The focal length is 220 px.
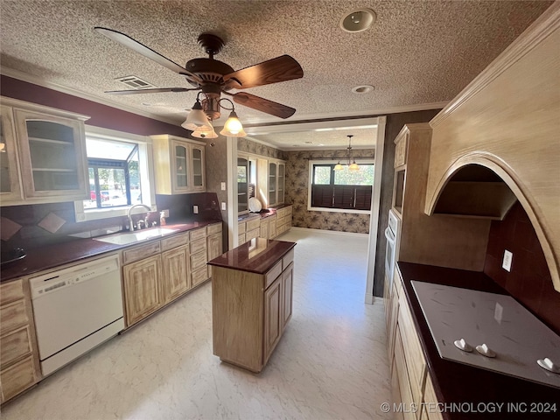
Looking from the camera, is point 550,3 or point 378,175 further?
point 378,175

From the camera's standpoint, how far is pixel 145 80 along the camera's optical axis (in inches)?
83.3

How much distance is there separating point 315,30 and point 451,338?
5.95 feet

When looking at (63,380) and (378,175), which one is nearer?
(63,380)

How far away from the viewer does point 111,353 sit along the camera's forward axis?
2.11m

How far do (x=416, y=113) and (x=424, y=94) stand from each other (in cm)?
36

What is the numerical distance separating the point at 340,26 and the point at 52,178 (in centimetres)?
263

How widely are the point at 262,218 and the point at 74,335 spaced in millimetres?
3521

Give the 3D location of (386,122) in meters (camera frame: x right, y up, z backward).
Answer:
(1.31, 1.08, -2.76)

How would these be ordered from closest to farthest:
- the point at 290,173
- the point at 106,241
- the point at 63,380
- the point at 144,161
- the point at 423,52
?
the point at 423,52
the point at 63,380
the point at 106,241
the point at 144,161
the point at 290,173

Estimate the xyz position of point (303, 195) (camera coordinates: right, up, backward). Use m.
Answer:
(0.71, 0.44, -6.89)

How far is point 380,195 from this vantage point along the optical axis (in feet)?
9.46

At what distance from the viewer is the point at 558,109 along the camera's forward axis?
0.60 m

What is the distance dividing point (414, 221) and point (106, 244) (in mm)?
2971

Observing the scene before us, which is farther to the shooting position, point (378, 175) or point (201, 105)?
point (378, 175)

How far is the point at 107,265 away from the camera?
2.12 m

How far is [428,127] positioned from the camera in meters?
1.80

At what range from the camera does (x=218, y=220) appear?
12.2 ft

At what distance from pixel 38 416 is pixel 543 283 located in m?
3.28

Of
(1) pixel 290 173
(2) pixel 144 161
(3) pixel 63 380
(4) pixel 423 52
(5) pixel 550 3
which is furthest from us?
(1) pixel 290 173

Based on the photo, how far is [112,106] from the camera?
8.84 feet

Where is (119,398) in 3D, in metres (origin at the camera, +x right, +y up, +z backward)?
(-1.21, -1.42, -1.68)

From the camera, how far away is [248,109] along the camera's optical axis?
294 cm
